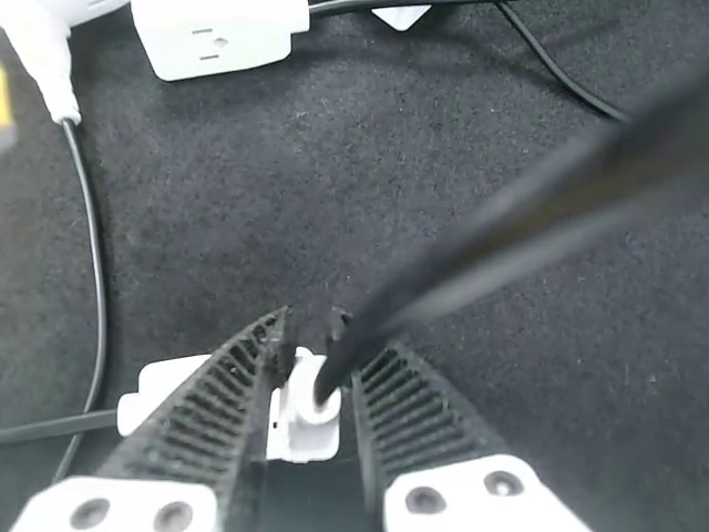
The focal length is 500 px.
Input: What's the depth to point (327,192)?
Output: I'd estimate 174 mm.
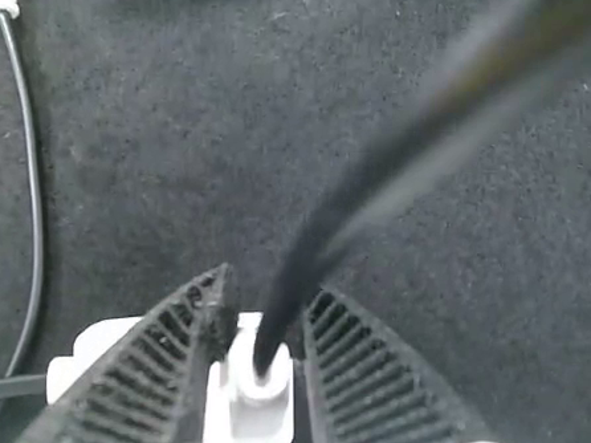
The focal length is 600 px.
Input: What's the depth to point (243,291)?
Output: I'd estimate 160 mm.
